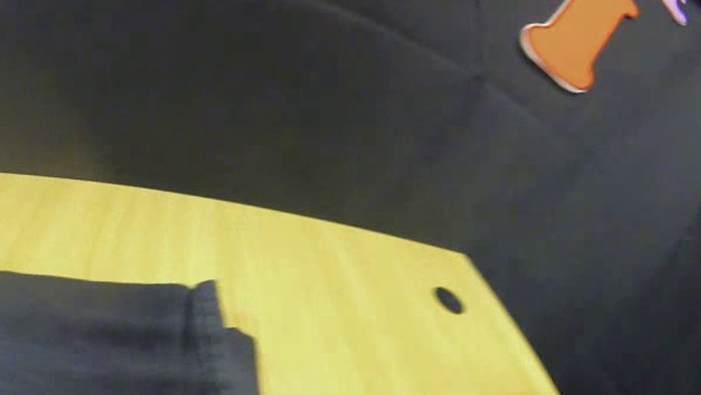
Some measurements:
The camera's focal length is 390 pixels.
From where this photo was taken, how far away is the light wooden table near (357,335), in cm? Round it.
40 cm
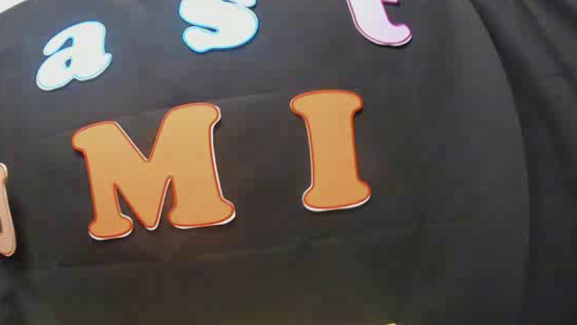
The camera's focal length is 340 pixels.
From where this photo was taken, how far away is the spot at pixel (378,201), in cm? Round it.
77 cm
